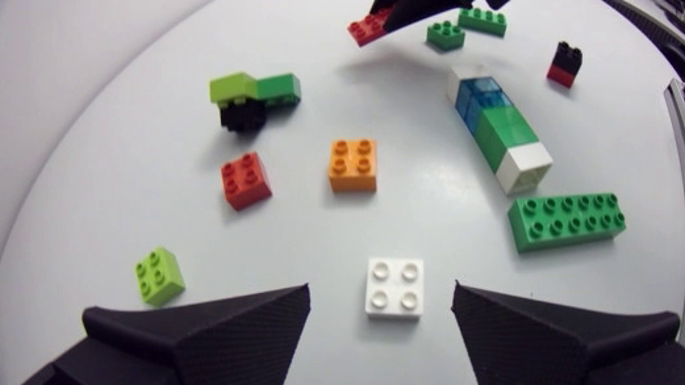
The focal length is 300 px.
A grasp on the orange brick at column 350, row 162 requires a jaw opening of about 3.0 cm.
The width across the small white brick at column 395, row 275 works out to 3.1 cm.
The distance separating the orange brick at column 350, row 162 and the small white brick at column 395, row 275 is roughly 8.3 cm.
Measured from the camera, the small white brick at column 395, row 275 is 16.2 cm away.
